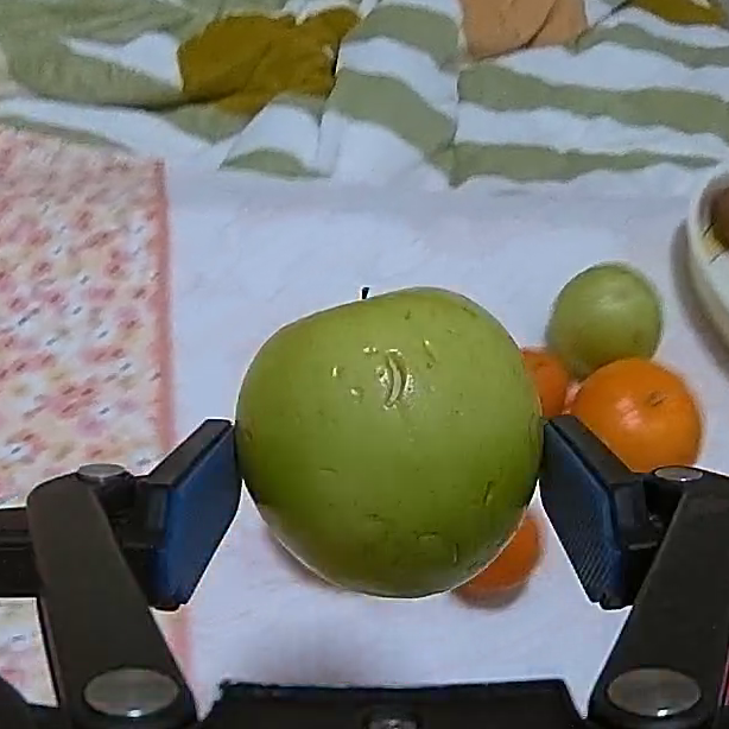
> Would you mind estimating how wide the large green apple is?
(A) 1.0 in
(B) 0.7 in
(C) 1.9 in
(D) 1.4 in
C
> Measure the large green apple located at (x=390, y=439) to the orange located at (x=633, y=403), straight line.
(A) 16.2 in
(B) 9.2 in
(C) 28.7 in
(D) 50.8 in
B
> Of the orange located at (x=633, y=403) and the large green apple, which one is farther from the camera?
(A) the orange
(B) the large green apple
A
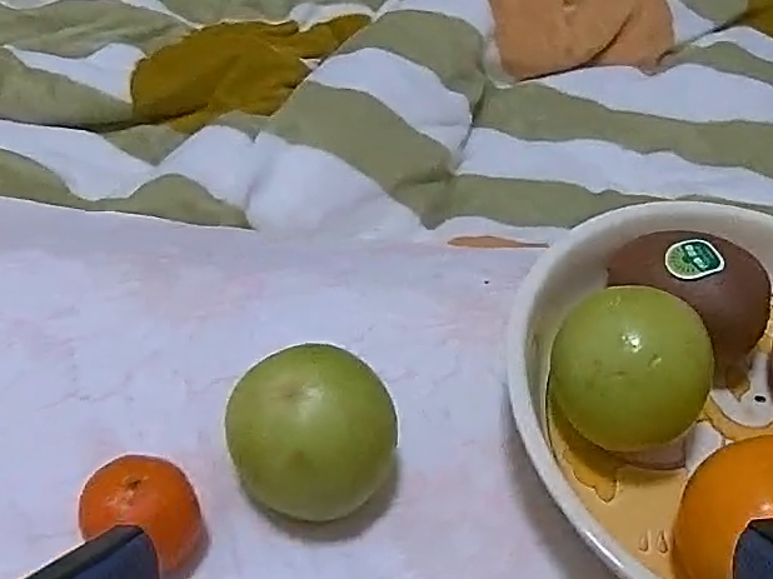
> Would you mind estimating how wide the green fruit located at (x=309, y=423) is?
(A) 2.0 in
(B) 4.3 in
A
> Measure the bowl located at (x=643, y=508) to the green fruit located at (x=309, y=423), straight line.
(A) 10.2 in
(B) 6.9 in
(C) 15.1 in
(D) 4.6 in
D
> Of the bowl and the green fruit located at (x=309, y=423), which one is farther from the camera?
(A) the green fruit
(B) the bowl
B
